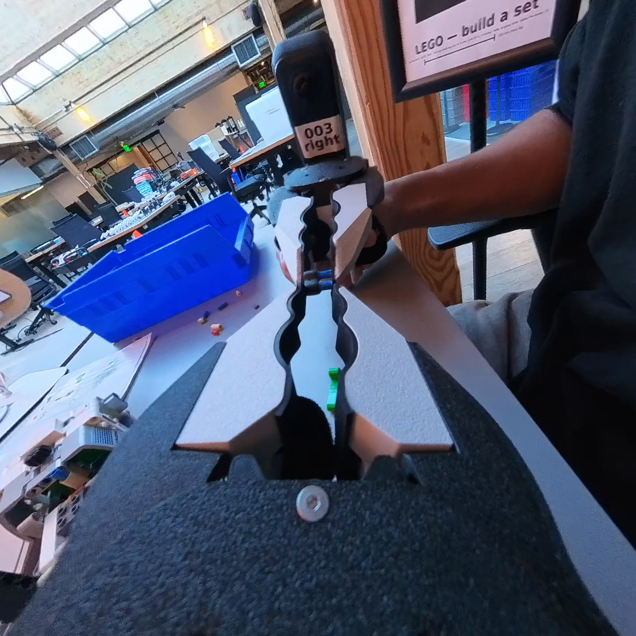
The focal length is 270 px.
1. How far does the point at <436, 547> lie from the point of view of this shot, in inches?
About 1.7 inches from the camera.
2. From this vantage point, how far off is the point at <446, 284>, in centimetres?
The depth is 90.7 centimetres.
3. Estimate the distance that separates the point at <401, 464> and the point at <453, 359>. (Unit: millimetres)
It comes to 149 millimetres.
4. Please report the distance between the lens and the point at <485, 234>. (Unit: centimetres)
Its depth is about 37.4 centimetres.
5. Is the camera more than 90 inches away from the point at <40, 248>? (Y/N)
Y
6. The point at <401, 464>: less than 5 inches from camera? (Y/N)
Y
